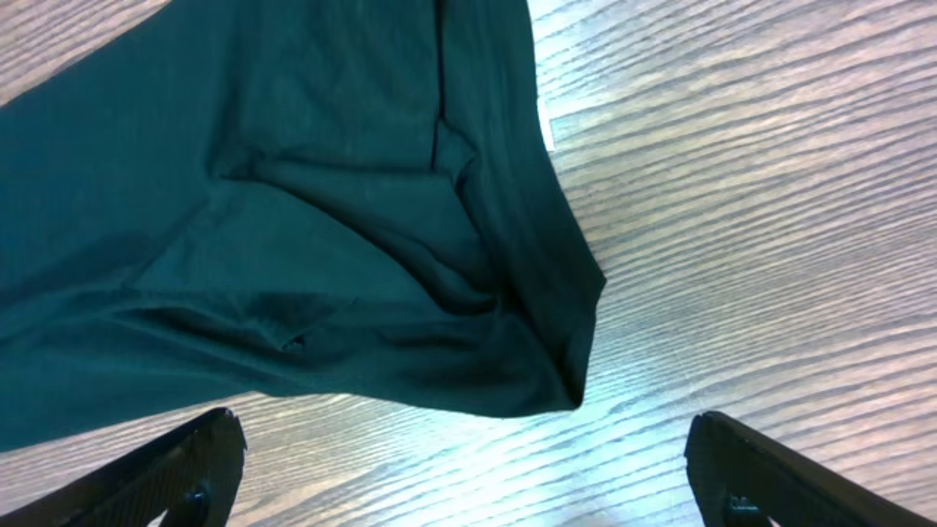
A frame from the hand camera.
(1) Sideways distance, fingertips to the black garment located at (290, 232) (cm)? Answer in JSON. Use signs: + is right.
Solution: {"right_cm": -9.6}
(2) how much further does the gripper need to advance to be level with the black garment
Use cm. Answer in JSON.
Solution: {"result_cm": 17.1}
